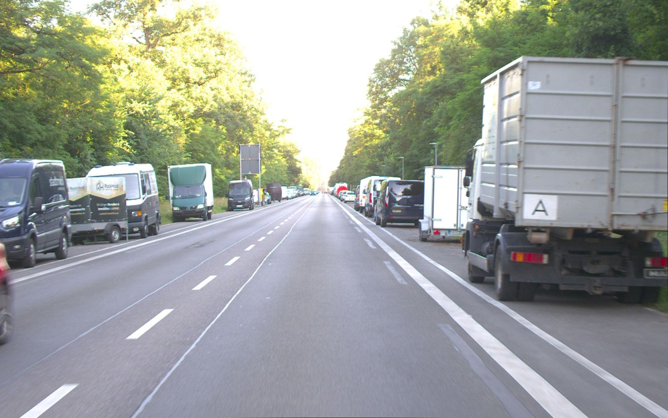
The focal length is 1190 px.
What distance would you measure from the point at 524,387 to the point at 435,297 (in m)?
7.75

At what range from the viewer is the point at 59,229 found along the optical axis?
89.9 feet

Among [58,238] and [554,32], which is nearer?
[58,238]

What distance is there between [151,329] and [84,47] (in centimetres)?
3552

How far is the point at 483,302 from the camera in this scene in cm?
1664

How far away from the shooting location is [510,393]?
9.17m

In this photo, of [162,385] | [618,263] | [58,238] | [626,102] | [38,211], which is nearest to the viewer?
[162,385]

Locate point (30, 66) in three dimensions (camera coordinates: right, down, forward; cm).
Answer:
(-1365, -620, 5393)

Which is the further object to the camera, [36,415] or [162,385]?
[162,385]

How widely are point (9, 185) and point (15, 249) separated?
1827 cm

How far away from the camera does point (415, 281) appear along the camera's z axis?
20.3 meters

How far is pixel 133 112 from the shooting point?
71.4 metres

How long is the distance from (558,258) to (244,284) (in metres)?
5.67

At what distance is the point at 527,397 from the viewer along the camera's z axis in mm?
8951

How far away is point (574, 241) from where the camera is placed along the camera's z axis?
14809 millimetres

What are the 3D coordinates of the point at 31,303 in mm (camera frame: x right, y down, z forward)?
(-3195, 1043, 12704)

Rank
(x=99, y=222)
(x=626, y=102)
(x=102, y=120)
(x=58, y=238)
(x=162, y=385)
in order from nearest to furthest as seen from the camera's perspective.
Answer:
(x=162, y=385) < (x=626, y=102) < (x=58, y=238) < (x=99, y=222) < (x=102, y=120)

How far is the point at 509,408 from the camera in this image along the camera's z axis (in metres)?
8.48

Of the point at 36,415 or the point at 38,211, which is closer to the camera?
the point at 36,415

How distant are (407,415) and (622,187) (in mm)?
6983

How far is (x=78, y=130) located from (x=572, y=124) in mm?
47842

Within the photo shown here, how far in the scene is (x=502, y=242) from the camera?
1938 centimetres

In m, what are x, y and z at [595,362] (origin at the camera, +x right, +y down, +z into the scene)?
(2.44, 1.45, 11.01)
